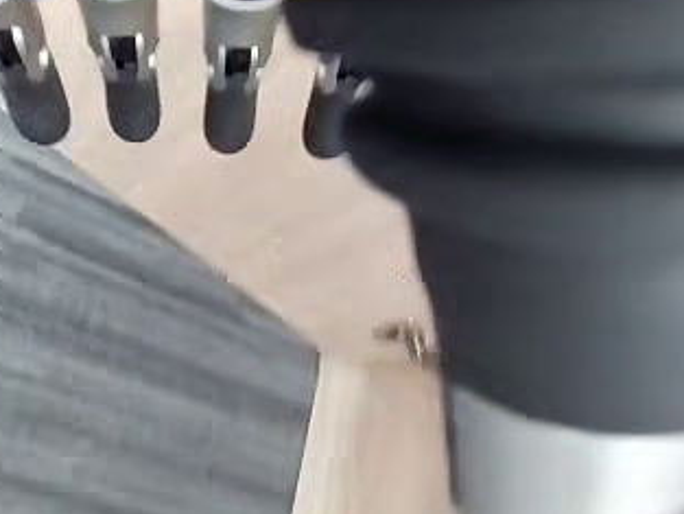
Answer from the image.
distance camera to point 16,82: 5.6 inches
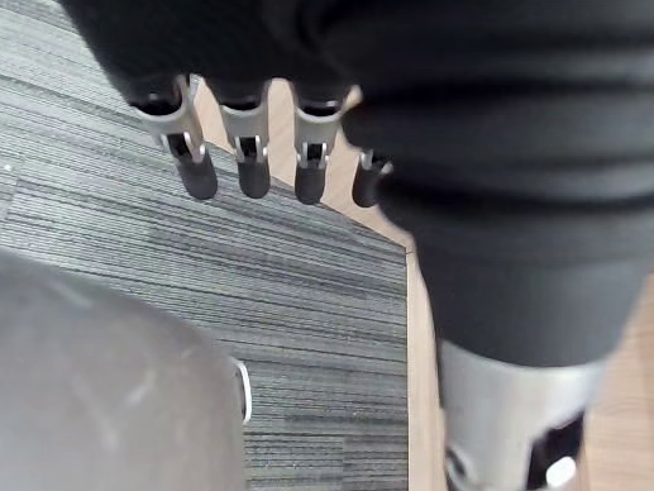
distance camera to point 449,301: 2.1 inches
